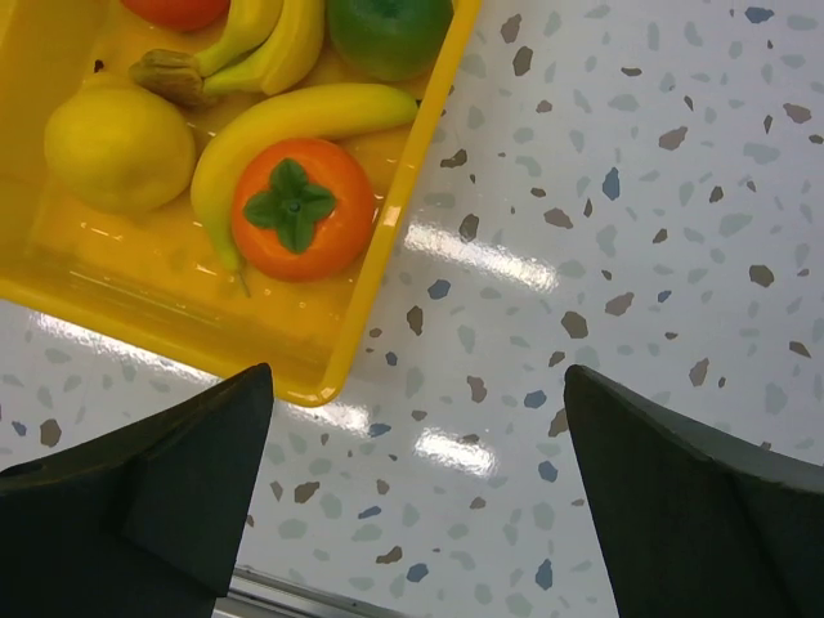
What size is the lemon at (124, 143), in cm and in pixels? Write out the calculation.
Actual size ≈ 7.3 cm
Opposite edges: (75, 193), (167, 101)
Size in the image = sqrt((167 - 75)^2 + (193 - 101)^2) = 130 px
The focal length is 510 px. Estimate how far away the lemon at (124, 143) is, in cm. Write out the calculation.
Depth = focal length * actual size / size in the image = 510 * 7.3 / 130 = 28.6 cm
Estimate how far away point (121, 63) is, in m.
0.330
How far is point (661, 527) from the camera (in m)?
0.090
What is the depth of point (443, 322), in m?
0.345
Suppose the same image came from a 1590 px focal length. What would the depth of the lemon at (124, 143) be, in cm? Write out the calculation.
Depth = focal length * actual size / size in the image = 1590 * 7.3 / 130 = 89.3 cm
